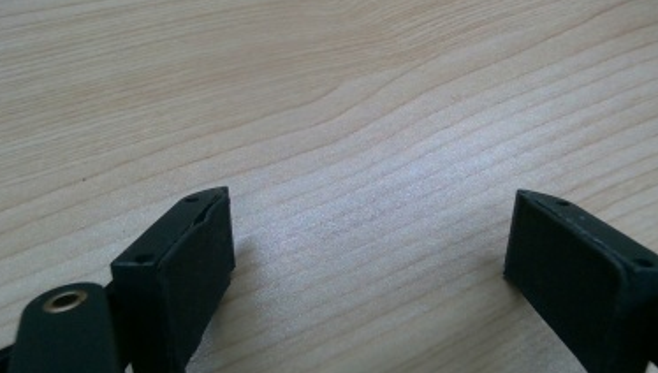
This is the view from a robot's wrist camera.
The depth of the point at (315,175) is 12.1 centimetres.
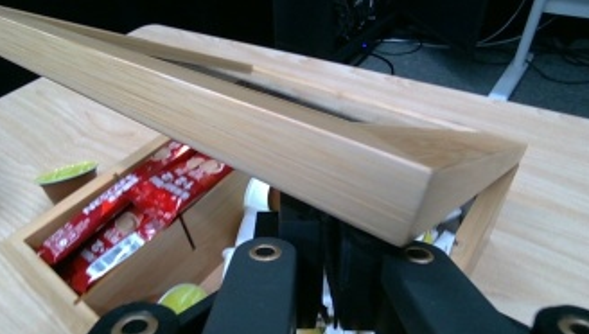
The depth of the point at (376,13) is 186.4 centimetres.
